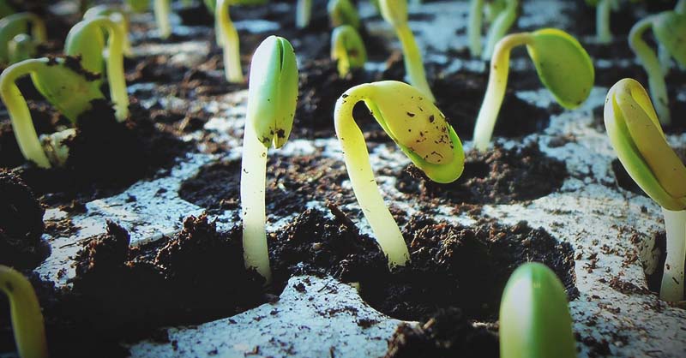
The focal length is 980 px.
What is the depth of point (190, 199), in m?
0.281
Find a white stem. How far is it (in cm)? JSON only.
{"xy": [255, 203], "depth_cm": 23.0}
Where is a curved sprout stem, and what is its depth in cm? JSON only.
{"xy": [366, 179], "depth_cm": 22.8}
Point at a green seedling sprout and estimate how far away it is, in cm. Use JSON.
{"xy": [261, 137], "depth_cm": 20.5}
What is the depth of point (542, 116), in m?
0.339
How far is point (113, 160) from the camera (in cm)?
29.4
